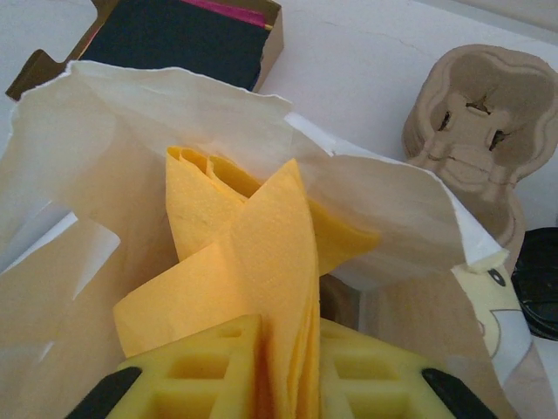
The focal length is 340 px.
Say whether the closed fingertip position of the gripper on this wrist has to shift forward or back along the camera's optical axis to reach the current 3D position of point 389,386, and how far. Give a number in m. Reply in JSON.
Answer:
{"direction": "back", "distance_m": 0.035}

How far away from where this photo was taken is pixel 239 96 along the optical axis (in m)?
0.08

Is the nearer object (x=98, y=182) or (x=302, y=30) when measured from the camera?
(x=98, y=182)

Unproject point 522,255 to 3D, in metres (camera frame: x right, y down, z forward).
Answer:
(0.209, 0.039, 0.290)

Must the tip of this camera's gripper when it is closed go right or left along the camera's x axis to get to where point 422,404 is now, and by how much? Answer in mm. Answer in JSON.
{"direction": "right", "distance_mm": 22}

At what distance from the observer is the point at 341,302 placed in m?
0.26

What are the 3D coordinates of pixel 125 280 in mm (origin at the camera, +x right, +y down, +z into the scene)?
(-60, 28, 136)

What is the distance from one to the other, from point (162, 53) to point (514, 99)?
13.94 inches

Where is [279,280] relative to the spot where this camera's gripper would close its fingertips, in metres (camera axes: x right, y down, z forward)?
(-0.001, -0.017, -0.015)

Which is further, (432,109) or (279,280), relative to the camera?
(432,109)

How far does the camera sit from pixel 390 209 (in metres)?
0.09

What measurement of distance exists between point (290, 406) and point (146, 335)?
6.9 cm

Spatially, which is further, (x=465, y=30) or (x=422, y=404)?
(x=465, y=30)

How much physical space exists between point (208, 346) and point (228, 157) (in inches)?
2.21

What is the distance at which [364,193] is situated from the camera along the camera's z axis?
0.09 metres

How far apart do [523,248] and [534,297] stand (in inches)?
1.63

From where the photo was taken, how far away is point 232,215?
0.10 metres

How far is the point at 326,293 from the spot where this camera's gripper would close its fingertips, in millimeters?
179

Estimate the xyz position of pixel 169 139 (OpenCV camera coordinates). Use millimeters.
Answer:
(-34, -22, 108)

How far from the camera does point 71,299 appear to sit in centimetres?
10.9

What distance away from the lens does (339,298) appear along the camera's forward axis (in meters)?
0.26

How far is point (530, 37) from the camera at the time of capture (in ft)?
1.28

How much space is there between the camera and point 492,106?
0.30m

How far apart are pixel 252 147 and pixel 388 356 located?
0.203 feet

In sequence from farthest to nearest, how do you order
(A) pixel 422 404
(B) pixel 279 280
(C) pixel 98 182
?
(C) pixel 98 182 → (B) pixel 279 280 → (A) pixel 422 404

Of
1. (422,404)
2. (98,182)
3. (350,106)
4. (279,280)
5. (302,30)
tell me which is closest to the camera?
(422,404)
